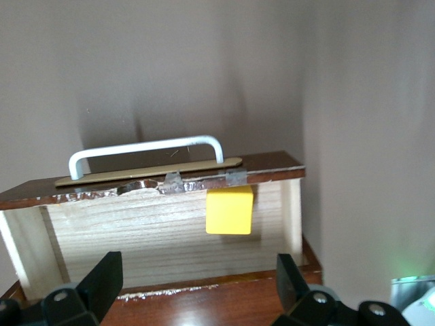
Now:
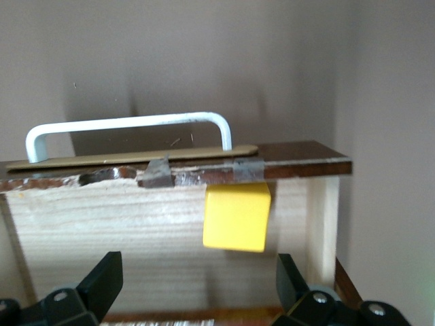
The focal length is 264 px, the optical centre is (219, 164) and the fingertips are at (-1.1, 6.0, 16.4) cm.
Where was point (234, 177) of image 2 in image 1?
[227, 183]
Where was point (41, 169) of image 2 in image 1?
[81, 184]
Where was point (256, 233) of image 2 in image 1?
[244, 222]
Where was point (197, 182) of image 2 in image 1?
[201, 188]
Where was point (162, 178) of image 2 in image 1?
[177, 187]
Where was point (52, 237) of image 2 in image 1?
[84, 236]
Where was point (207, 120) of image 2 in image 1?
[205, 142]
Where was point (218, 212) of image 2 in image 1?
[216, 209]
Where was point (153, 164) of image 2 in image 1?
[169, 176]
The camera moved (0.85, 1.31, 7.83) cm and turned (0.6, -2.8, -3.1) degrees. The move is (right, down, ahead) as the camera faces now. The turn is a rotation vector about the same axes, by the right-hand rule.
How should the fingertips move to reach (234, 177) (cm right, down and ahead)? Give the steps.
In image 1: (227, 183)
Lens distortion: small
Without the rotation = (227, 183) rotated by (-0.6, 2.8, 3.1) degrees = (239, 187)
Shift in y = 187 - 177 = 10 px
Pixels from centre = 187 - 164 = 23 px
Depth = (focal length × move down - pixels from centre × move ahead) / shift = (264 × 1.31 - 23 × 7.83) / 10 = (345.84 - 180.09) / 10 = 165.75 / 10 = 16.6 cm
Right of the camera = (x - centre x) × depth / focal length = (234 - 219) × 16.6 / 264 = 0.9 cm
Down from the camera = (y - centre y) × depth / focal length = (177 - 164) × 16.6 / 264 = 0.8 cm
From the fingertips = (right, down, depth) - fingertips = (0.9, 0.8, 16.6) - (-1.1, 6.0, 16.4) = (2.0, -5.2, 0.2) cm
Between the fingers? no
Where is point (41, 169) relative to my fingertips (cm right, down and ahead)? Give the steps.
In image 1: (81, 184)
Lens distortion: small
Without the rotation = (81, 184) rotated by (-0.6, 2.8, 3.1) degrees = (96, 179)
Shift in x = 96 - 41 = 55 px
Pixels from centre = 96 - 219 = -123 px
Depth = (focal length × move right - pixels from centre × move ahead) / shift = (264 × 0.85 - (-123) × 7.83) / 55 = (224.4 - (-963.09)) / 55 = 1187.49 / 55 = 21.6 cm
Right of the camera = (x - centre x) × depth / focal length = (41 - 219) × 21.6 / 264 = -14.6 cm
Down from the camera = (y - centre y) × depth / focal length = (169 - 164) × 21.6 / 264 = 0.4 cm
From the fingertips = (right, down, depth) - fingertips = (-14.6, 0.4, 21.6) - (-1.1, 6.0, 16.4) = (-13.5, -5.6, 5.2) cm
Between the fingers? no
